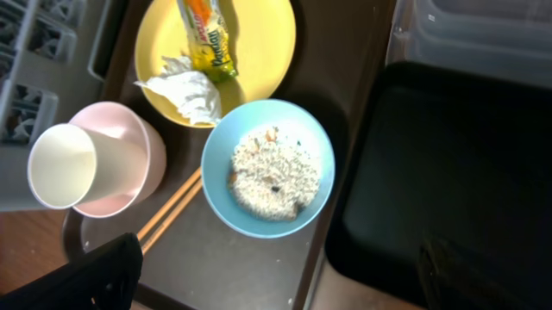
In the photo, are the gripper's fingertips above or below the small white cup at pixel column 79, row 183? below
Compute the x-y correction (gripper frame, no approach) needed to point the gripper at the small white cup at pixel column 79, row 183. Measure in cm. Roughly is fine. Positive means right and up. -20, -7
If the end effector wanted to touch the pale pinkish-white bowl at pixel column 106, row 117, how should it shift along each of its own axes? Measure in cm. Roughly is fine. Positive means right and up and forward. -19, -2, 22
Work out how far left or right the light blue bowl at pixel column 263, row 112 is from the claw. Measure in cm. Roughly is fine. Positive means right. -1
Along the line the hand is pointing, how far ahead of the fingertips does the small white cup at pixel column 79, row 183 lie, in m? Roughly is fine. 0.17
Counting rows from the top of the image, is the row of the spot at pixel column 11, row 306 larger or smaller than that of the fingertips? larger
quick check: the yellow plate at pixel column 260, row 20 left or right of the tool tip left
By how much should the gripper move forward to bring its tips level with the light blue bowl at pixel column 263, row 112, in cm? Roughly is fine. 19
